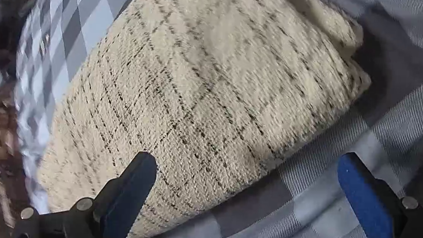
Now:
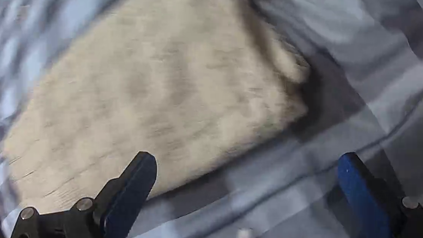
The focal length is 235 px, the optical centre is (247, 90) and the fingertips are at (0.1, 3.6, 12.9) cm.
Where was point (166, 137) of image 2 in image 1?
[202, 139]
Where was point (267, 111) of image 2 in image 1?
[324, 87]
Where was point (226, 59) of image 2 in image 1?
[262, 31]
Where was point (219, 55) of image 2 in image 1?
[253, 28]
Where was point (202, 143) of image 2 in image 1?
[247, 141]
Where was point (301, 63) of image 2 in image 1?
[352, 23]
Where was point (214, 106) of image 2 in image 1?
[256, 92]
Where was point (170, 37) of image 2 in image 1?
[190, 19]
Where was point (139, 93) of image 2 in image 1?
[163, 91]
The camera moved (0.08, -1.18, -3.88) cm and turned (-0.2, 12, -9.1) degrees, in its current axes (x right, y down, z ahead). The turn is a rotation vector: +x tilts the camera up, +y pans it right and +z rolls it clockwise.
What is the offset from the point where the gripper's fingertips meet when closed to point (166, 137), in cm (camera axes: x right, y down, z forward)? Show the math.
Same point in image 1: (202, 139)
Lens distortion: too large to triangulate
Depth ≈ 19.3 cm
Right of the camera ≈ -7.0 cm
Down from the camera ≈ 4.0 cm
From the fingertips = (right, down, depth) − fingertips = (-7.0, 4.0, 19.3) − (0.1, 3.6, 12.9) = (-7.1, 0.4, 6.4) cm
Between the fingers? no
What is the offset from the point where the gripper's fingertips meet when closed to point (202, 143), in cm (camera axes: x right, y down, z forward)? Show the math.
Same point in image 1: (247, 141)
Lens distortion: too large to triangulate
Depth ≈ 18.7 cm
Right of the camera = (x − centre x) × depth ÷ focal length = (202 − 247) × 18.7 ÷ 235 = -3.6 cm
Down from the camera = (y − centre y) × depth ÷ focal length = (143 − 90) × 18.7 ÷ 235 = 4.2 cm
From the fingertips = (right, down, depth) − fingertips = (-3.6, 4.2, 18.7) − (0.1, 3.6, 12.9) = (-3.7, 0.6, 5.8) cm
Between the fingers? no
